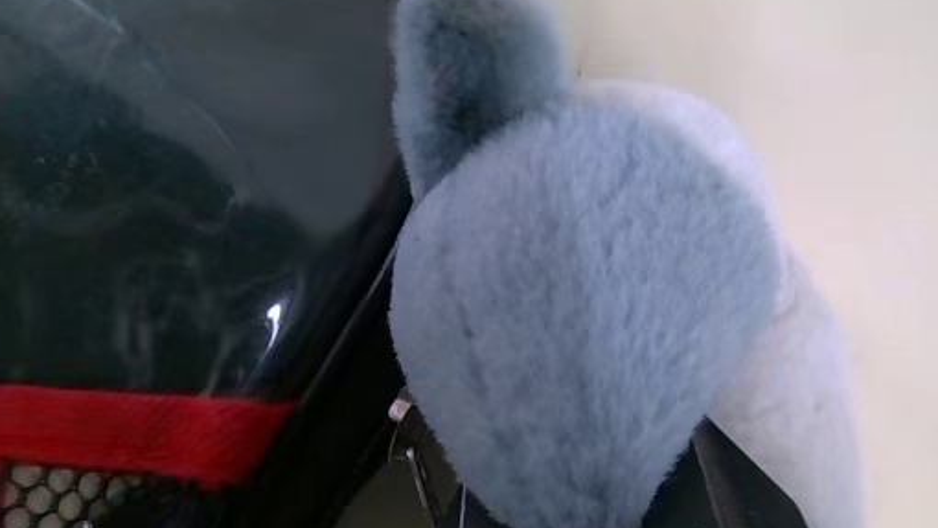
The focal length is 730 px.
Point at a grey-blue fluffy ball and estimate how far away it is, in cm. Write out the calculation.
Pixel: (587, 322)
Edge pixels: (422, 411), (780, 234)
Size in the image = √((780 - 422)² + (411 - 234)²) = 399 px
Actual size ≈ 3.8 cm
Distance = focal length × actual size / size in the image = 730 × 3.8 / 399 = 7.0 cm
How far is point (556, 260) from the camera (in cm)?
6.4
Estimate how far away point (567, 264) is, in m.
0.064
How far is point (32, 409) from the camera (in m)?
0.097
